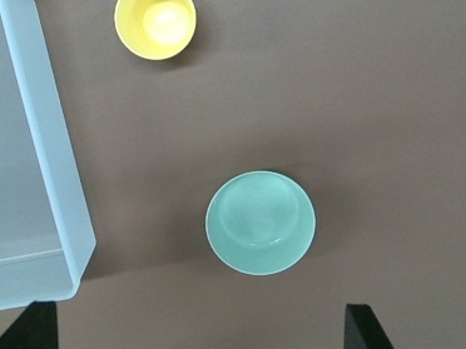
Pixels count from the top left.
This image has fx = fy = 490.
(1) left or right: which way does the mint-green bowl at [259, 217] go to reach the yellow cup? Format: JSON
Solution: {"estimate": "left"}
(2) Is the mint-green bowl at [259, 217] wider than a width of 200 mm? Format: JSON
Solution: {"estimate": false}
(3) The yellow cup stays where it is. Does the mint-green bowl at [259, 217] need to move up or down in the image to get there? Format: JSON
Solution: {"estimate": "up"}
